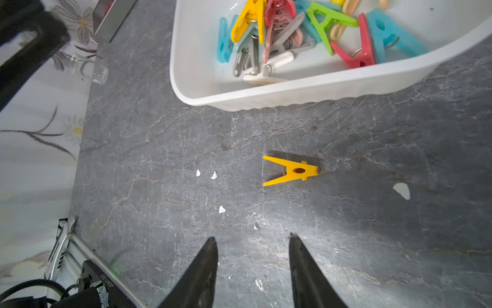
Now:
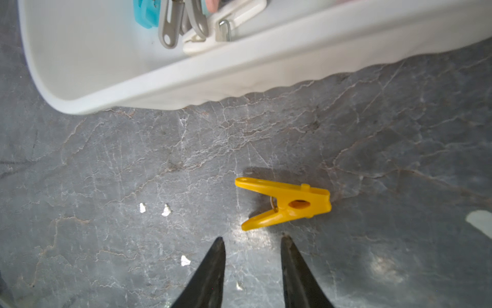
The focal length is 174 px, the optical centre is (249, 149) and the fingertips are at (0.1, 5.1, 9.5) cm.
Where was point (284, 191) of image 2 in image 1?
[291, 162]
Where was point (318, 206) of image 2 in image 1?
[309, 172]
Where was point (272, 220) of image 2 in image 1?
[282, 179]
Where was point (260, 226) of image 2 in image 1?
[275, 184]
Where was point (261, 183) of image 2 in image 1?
[277, 158]
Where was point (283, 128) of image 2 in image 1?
[296, 128]
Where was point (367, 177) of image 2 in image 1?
[341, 160]
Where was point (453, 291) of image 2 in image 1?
[384, 230]
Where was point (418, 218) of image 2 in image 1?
[367, 186]
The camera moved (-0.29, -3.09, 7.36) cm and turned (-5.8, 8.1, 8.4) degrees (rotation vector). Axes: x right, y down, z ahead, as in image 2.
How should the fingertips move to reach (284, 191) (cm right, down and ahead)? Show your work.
Same point in image 1: (291, 162)
Lens distortion: small
With the camera's turn undone = (291, 162) rotated by (5.8, -8.1, -8.4) degrees = (266, 140)
Disparity in y = 140 - 191 = -51 px
Pixels from centre = 140 - 149 = -9 px
Depth = (focal length · move down - pixels from centre · move ahead) / disparity = (174 · (-3.09) - (-9) · 7.36) / (-51) = (-537.66 - (-66.24)) / (-51) = -471.42 / (-51) = 9.2 cm
Right of the camera = (x - centre x) · depth / focal length = (284 - 249) · 9.2 / 174 = 1.9 cm
Down from the camera = (y - centre y) · depth / focal length = (191 - 149) · 9.2 / 174 = 2.2 cm
Offset = (right, down, depth) - fingertips = (1.9, 2.2, 9.2) - (0.1, 5.1, 9.5) = (1.8, -2.9, -0.3) cm
Between the fingers? no
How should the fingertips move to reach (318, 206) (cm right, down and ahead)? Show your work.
Same point in image 1: (309, 172)
Lens distortion: small
With the camera's turn undone = (309, 172) rotated by (5.8, -8.1, -8.4) degrees = (284, 147)
Disparity in y = 147 - 206 = -59 px
Pixels from centre = 147 - 149 = -2 px
Depth = (focal length · move down - pixels from centre · move ahead) / disparity = (174 · (-3.09) - (-2) · 7.36) / (-59) = (-537.66 - (-14.72)) / (-59) = -522.94 / (-59) = 8.9 cm
Right of the camera ≈ 3.5 cm
Down from the camera ≈ 2.7 cm
Offset = (right, down, depth) - fingertips = (3.5, 2.7, 8.9) - (0.1, 5.1, 9.5) = (3.4, -2.4, -0.6) cm
Between the fingers? no
